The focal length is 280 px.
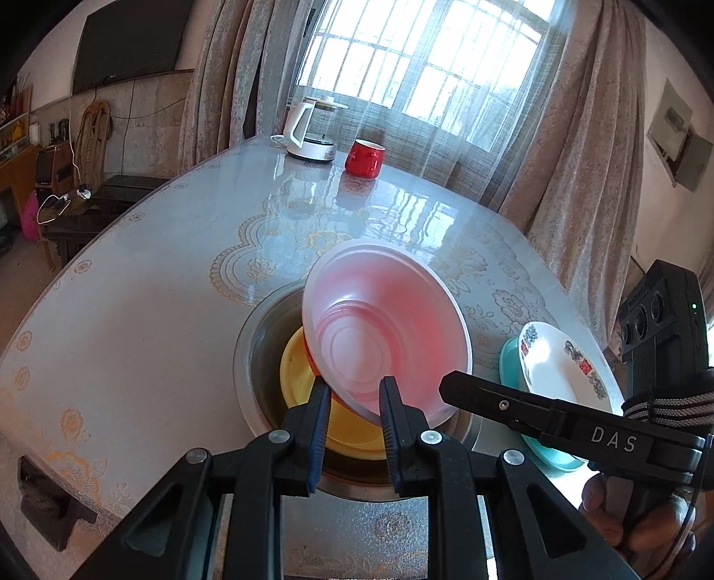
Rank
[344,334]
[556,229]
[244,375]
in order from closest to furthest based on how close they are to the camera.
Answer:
[244,375]
[344,334]
[556,229]

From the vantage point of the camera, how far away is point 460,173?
3.440 feet

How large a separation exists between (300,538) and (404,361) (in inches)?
5.74

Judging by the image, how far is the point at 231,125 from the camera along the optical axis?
2.611 ft

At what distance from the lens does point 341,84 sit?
87.6cm

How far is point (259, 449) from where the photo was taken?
72mm

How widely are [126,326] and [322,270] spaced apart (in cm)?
19.6

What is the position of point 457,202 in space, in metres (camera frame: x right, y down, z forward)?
(0.319, -0.342, 0.766)

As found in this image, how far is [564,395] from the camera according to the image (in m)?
0.268

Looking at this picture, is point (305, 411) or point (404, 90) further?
point (404, 90)

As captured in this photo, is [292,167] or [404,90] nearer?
[292,167]

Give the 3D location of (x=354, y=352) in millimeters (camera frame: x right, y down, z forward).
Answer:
(0, 28, 191)

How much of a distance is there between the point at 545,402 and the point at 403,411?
0.203 feet

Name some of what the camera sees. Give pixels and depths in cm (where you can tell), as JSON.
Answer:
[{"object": "yellow bowl", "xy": [303, 370]}, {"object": "steel basin", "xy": [254, 330], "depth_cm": 16.9}, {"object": "pink bowl", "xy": [383, 330], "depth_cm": 20.0}]

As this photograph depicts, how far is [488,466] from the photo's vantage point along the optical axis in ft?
0.221

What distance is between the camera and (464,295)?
0.382m

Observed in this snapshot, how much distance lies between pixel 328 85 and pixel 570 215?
3.724ft

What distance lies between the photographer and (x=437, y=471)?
6.6 centimetres
